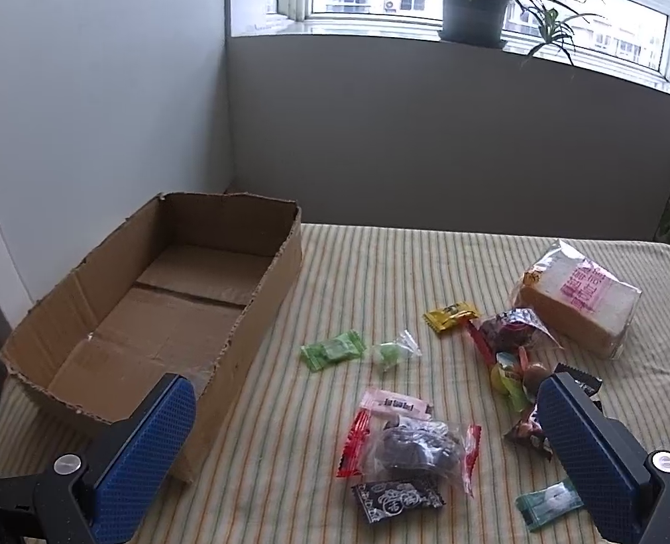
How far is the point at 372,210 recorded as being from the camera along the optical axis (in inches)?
35.11

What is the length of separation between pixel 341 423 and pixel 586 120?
819mm

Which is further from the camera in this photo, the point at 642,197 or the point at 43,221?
the point at 642,197

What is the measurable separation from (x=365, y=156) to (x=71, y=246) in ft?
1.996

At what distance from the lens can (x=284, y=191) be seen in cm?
88.2

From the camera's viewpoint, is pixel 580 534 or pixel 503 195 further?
pixel 503 195

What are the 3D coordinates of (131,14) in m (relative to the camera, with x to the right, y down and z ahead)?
(-0.258, -0.310, 0.381)

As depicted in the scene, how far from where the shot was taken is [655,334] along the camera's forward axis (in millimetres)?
310

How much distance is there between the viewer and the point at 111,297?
1.108ft

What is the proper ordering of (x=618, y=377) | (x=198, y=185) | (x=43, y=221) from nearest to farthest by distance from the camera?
1. (x=618, y=377)
2. (x=43, y=221)
3. (x=198, y=185)

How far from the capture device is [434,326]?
0.332 m

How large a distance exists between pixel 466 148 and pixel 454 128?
50 millimetres

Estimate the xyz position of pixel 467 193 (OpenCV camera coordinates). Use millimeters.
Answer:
(288, -171, 845)

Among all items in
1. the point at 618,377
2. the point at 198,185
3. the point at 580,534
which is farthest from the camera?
the point at 198,185

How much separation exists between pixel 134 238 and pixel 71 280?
89 millimetres

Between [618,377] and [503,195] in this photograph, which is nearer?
[618,377]

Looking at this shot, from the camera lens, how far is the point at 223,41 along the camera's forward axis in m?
0.682

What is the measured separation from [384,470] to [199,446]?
0.359 feet

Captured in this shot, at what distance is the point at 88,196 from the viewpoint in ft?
1.246

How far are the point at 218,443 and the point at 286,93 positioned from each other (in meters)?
0.691

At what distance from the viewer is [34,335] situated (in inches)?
9.70

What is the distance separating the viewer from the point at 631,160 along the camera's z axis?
74.3 centimetres

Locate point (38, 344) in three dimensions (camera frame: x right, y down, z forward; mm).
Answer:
(-230, 58, 250)
